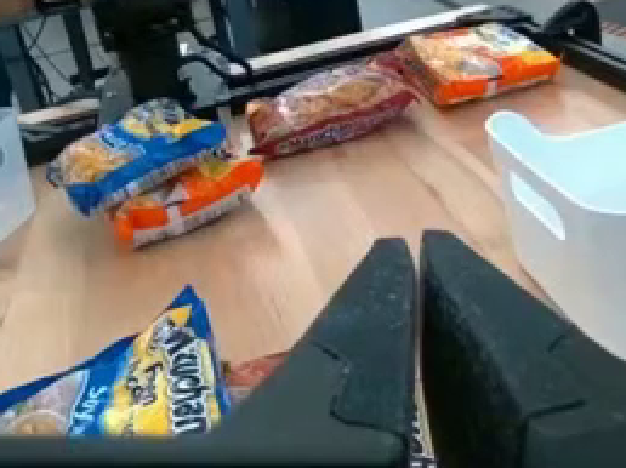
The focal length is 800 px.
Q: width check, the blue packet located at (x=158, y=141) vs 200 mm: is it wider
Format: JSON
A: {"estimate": false}
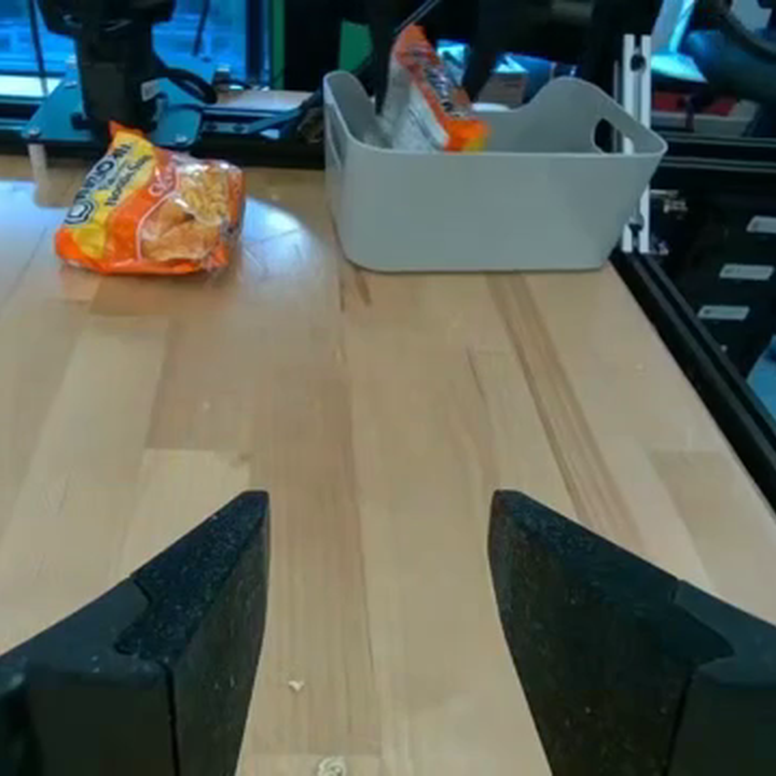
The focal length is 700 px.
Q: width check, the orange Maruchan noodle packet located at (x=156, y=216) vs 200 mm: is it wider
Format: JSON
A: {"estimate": false}
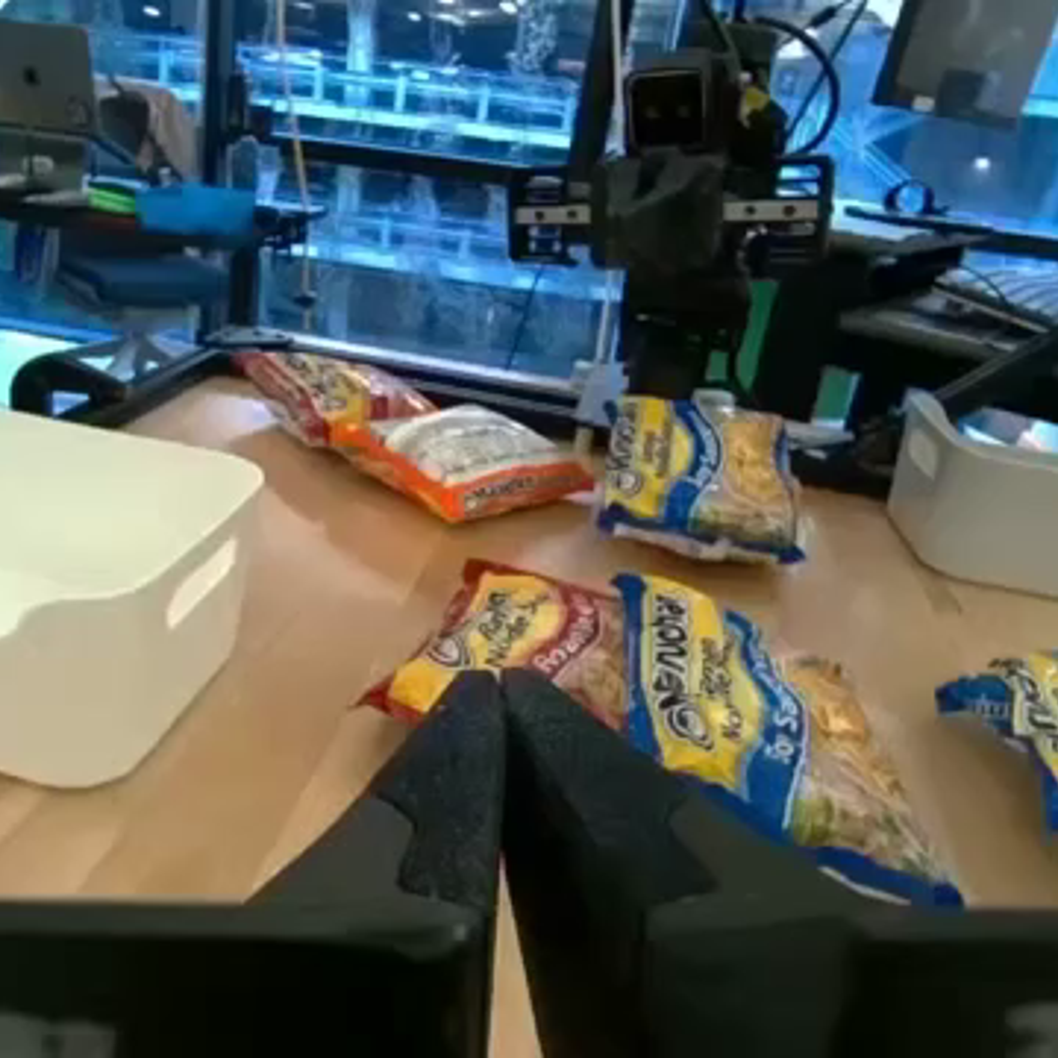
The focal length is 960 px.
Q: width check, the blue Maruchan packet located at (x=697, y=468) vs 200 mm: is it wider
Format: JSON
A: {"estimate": false}
